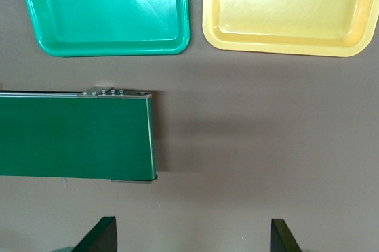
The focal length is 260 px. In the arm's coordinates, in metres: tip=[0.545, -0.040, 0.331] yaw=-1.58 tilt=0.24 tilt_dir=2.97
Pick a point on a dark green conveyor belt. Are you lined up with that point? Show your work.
Dark green conveyor belt: pixel (73, 135)
Spot straight below the gripper: (212, 99)
Offset right in the picture ~ -0.231 m
Offset up in the picture ~ -0.044 m
Picture right, in the arm's axes = (cos(yaw), sin(yaw)) = (cos(-1.58), sin(-1.58)) = (-0.009, -1.000)
Picture up, in the arm's axes = (-sin(yaw), cos(yaw)) = (1.000, -0.009)
Move = offset right * picture right + offset up * picture up = -0.231 * (-0.009, -1.000) + (-0.044) * (1.000, -0.009) = (-0.042, 0.231) m
Target = tip + move = (0.545, -0.040) + (-0.042, 0.231) = (0.503, 0.191) m
Length of the move = sqrt((-0.042)**2 + 0.231**2) = 0.235 m
Lined up (within 0.02 m)? 0.235 >= 0.02, so no
